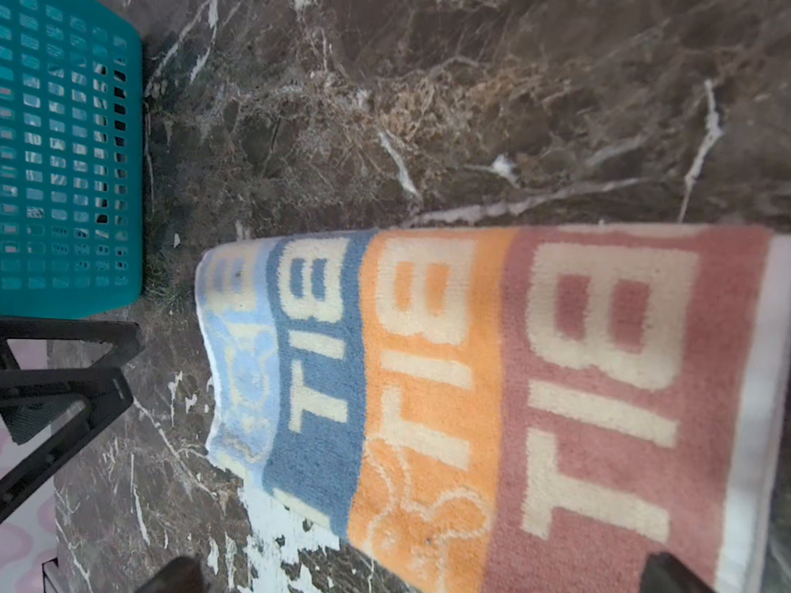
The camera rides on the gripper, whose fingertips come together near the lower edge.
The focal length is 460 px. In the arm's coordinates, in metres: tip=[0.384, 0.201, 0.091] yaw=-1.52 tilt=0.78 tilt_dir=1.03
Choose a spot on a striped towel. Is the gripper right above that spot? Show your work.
Striped towel: pixel (506, 400)
Spot straight below the gripper: (545, 480)
Gap right in the image ≈ -0.013 m
Gap up in the image ≈ 0.023 m
Image right, in the arm's axes = (cos(yaw), sin(yaw)) = (cos(-1.52), sin(-1.52)) = (0.051, -0.999)
Image up, in the arm's axes = (-sin(yaw), cos(yaw)) = (0.999, 0.051)
Move = gap right × image right + gap up × image up = -0.013 × (0.051, -0.999) + 0.023 × (0.999, 0.051) = (0.022, 0.014) m
New position = tip + move = (0.384, 0.201) + (0.022, 0.014) = (0.406, 0.215) m
Distance to move = √(0.022² + 0.014²) = 0.026 m
Lined up (within 0.02 m)? 0.026 ≥ 0.02, so no
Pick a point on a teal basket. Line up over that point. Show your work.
Teal basket: pixel (20, 60)
Spot straight below the gripper: (545, 480)
Gap right in the image ≈ -0.306 m
Gap up in the image ≈ 0.187 m
Image right, in the arm's axes = (cos(yaw), sin(yaw)) = (cos(-1.52), sin(-1.52)) = (0.051, -0.999)
Image up, in the arm's axes = (-sin(yaw), cos(yaw)) = (0.999, 0.051)
Move = gap right × image right + gap up × image up = -0.306 × (0.051, -0.999) + 0.187 × (0.999, 0.051) = (0.171, 0.315) m
New position = tip + move = (0.384, 0.201) + (0.171, 0.315) = (0.555, 0.516) m
Distance to move = √(0.171² + 0.315²) = 0.358 m
Lined up before the move (within 0.02 m)? 0.358 ≥ 0.02, so no
